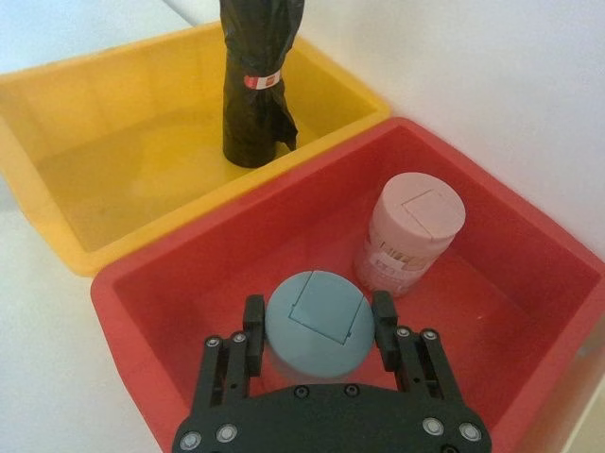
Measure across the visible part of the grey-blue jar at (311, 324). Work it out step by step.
Actual span ~ 4.7 cm
Edges: (265, 324), (373, 324)
Apparent span = 373 - 265 = 108 px
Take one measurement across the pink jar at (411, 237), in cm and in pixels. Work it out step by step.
Actual span ~ 4.5 cm
Edges: (371, 217), (442, 252)
Apparent span = sqrt((442 - 371)**2 + (252 - 217)**2) = 79 px
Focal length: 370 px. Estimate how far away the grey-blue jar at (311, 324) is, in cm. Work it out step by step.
Distance = focal length * actual span / apparent span = 370 * 4.7 / 108 = 16.1 cm
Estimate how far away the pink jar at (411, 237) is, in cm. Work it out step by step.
Distance = focal length * actual span / apparent span = 370 * 4.5 / 79 = 21.1 cm
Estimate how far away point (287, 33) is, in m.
0.22
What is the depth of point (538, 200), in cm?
24.0
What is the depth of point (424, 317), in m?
0.25
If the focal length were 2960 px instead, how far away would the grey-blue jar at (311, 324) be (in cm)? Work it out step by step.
Distance = focal length * actual span / apparent span = 2960 * 4.7 / 108 = 128.8 cm
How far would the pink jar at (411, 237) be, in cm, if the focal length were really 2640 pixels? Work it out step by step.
Distance = focal length * actual span / apparent span = 2640 * 4.5 / 79 = 150.4 cm
